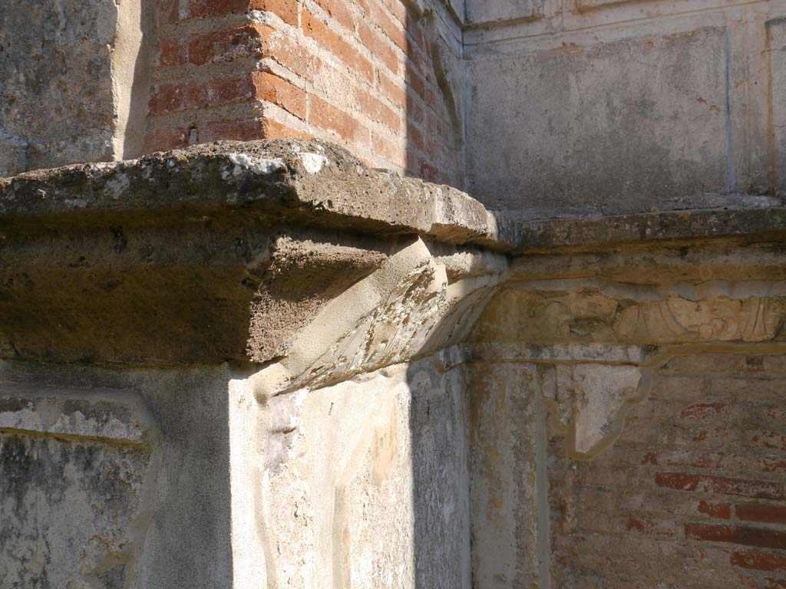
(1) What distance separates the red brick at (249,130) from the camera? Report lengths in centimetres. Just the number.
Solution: 165.1
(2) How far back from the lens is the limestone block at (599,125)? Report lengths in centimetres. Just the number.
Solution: 255.0
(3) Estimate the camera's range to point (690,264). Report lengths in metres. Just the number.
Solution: 2.259
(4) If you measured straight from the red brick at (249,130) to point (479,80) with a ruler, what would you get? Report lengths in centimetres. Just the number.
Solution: 117.8
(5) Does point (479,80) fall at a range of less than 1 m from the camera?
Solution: No
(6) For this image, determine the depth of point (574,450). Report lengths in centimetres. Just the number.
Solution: 256.6
